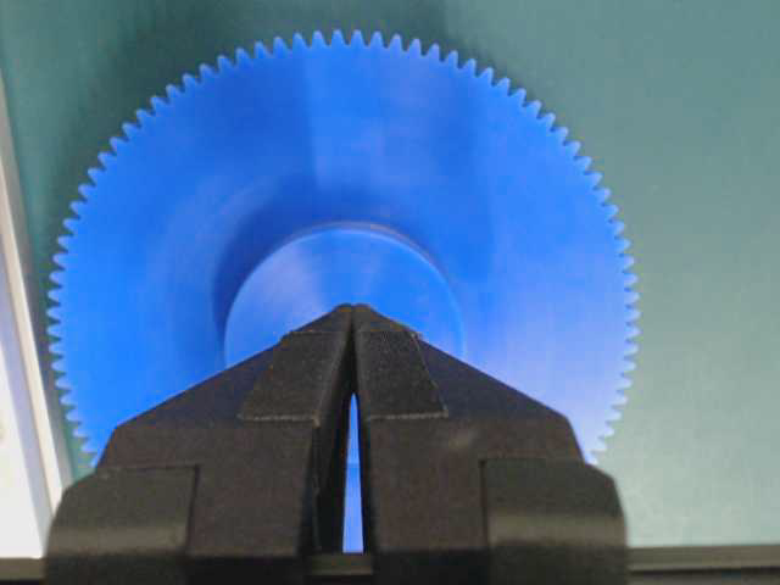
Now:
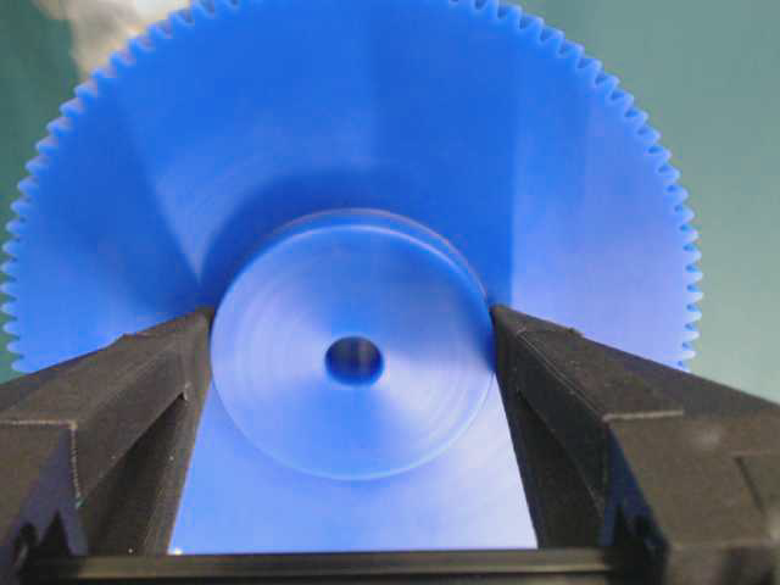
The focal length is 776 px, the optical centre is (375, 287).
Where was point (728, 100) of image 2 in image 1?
out of view
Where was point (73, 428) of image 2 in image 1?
on the gripper
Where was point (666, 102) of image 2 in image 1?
out of view
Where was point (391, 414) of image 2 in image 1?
out of view
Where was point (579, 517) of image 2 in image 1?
on the gripper
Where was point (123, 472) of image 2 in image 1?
on the gripper
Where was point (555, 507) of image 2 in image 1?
on the gripper
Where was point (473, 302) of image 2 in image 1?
moved
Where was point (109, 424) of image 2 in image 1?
on the gripper
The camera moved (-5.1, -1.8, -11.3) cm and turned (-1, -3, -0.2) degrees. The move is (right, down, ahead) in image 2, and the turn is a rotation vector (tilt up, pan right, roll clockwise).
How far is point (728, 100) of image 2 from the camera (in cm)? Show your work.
In image 1: out of view, so can't triangulate
Depth ≈ 31.1 cm
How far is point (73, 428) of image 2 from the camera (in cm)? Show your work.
In image 1: it moves with the camera, so can't triangulate
Depth ≈ 10.1 cm
